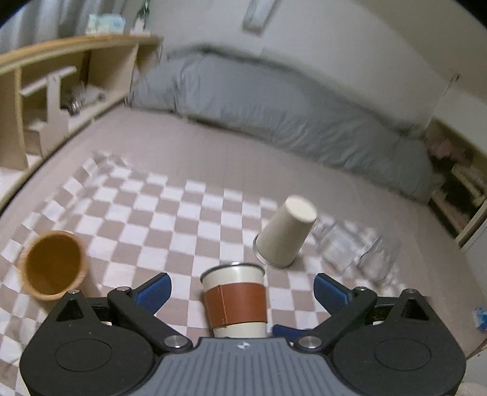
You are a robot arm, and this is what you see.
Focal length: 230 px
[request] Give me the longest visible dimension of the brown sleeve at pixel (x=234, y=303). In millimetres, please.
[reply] The overall length of the brown sleeve at pixel (x=234, y=303) works out to 68 mm.
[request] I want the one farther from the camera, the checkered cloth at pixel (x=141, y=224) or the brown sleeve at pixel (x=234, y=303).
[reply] Of the pair the checkered cloth at pixel (x=141, y=224) and the brown sleeve at pixel (x=234, y=303), the one farther out is the checkered cloth.
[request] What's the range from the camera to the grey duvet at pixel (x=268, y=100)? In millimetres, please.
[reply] Relative to the camera, the grey duvet at pixel (x=268, y=100) sits at a depth of 909 mm.
